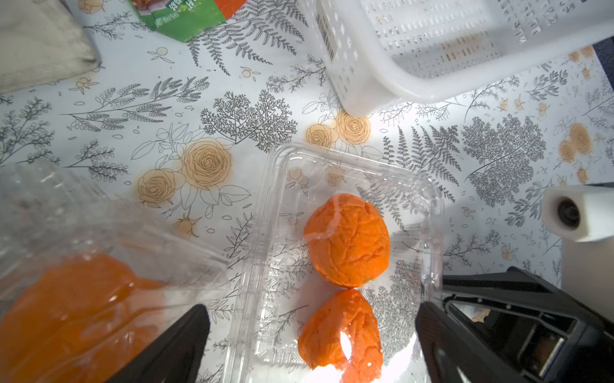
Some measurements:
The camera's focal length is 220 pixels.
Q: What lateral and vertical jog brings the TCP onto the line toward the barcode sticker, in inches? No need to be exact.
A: 0 inches to the right, then 5 inches up.
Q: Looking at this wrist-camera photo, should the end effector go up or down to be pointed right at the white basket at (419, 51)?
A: Up.
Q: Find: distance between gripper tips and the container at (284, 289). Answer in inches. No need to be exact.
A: Around 4 inches.
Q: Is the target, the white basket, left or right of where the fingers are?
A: Right.
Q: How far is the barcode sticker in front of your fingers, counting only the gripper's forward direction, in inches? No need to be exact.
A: Around 6 inches.
